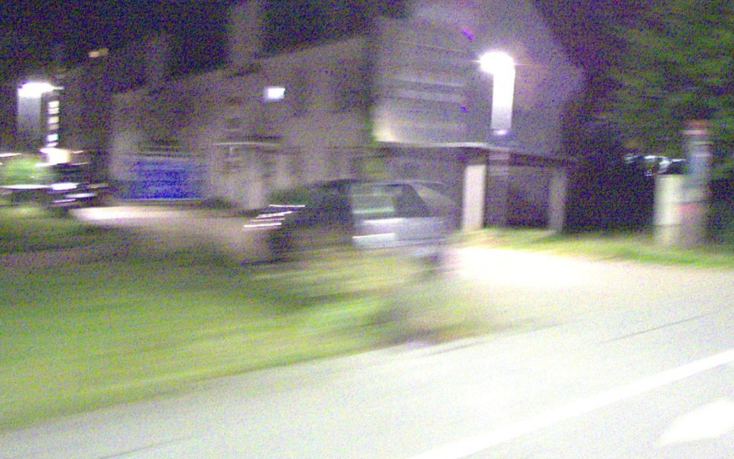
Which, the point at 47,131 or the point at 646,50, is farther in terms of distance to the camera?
the point at 47,131

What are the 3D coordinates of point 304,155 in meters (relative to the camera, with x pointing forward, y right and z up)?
(23.59, -2.19, 2.57)

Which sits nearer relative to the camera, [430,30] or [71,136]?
[430,30]

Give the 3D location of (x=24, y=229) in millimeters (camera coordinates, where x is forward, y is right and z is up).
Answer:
(15913, -7691, 46)

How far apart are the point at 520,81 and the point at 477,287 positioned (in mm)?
16366

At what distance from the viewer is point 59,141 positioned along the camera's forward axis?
55885 millimetres

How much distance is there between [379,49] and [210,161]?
44.8 feet

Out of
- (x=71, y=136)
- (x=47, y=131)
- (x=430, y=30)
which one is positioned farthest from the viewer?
(x=47, y=131)

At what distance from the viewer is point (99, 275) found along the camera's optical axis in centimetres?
877

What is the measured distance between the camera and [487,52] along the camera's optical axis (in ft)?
71.7

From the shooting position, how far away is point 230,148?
93.9 ft

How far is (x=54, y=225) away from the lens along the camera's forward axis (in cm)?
1720

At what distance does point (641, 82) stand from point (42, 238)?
42.4 ft

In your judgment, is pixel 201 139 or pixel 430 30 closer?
pixel 430 30

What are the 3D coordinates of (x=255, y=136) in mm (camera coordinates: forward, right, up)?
(26130, -4328, 3577)

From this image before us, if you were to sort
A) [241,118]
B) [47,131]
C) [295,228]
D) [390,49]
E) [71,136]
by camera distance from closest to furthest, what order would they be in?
[295,228] → [390,49] → [241,118] → [71,136] → [47,131]

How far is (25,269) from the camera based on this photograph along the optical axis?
9.76 metres

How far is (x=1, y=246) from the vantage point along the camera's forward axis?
1333cm

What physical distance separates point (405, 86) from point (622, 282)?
13.0 meters

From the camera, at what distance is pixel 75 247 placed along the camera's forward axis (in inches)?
530

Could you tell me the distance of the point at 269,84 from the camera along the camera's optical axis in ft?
84.9

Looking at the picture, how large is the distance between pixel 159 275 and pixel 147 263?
1.24 m

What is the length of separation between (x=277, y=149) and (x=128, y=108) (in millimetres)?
19481
